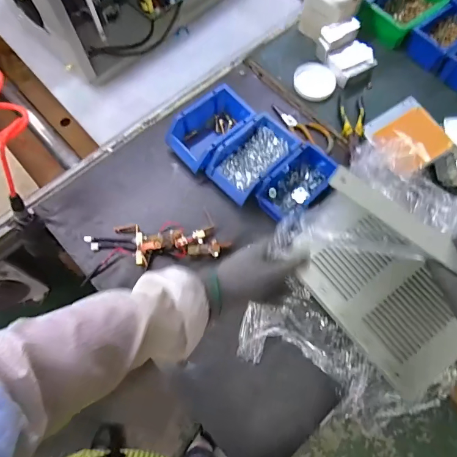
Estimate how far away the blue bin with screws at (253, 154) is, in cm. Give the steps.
Edges: (280, 124), (219, 188)
Actual span ≈ 19.0 cm
Apparent span = sqrt((280 - 219)^2 + (188 - 124)^2) = 88 px
Focal length ≈ 370 px
Distance from the camera = focal length * actual span / apparent span = 370 * 19.0 / 88 = 79.9 cm
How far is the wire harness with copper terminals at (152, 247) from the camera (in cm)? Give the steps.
Edges: (86, 277), (232, 248)
Actual span ≈ 30.3 cm
Apparent span = sqrt((232 - 86)^2 + (277 - 248)^2) = 149 px
Distance from the camera = focal length * actual span / apparent span = 370 * 30.3 / 149 = 75.2 cm
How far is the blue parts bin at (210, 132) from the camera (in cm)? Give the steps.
Edges: (236, 93), (177, 156)
Actual span ≈ 19.4 cm
Apparent span = sqrt((236 - 177)^2 + (156 - 93)^2) = 86 px
Distance from the camera = focal length * actual span / apparent span = 370 * 19.4 / 86 = 83.5 cm
